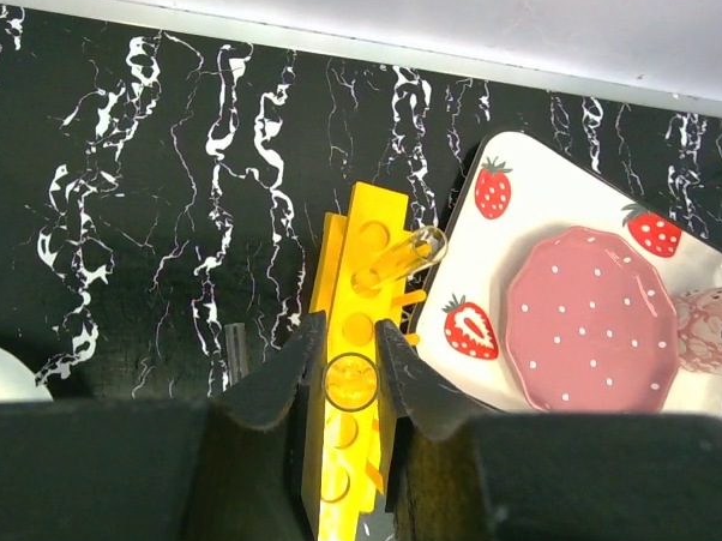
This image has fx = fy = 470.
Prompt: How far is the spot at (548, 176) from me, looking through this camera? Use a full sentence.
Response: The image puts the spot at (548, 176) at a depth of 46.7 cm.

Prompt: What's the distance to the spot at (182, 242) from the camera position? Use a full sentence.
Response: Relative to the camera, the spot at (182, 242) sits at a depth of 36.9 cm.

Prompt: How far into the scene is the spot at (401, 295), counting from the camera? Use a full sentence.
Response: The camera sees the spot at (401, 295) at a depth of 33.2 cm.

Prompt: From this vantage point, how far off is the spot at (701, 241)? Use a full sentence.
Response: Looking through the camera, the spot at (701, 241) is about 50.3 cm away.

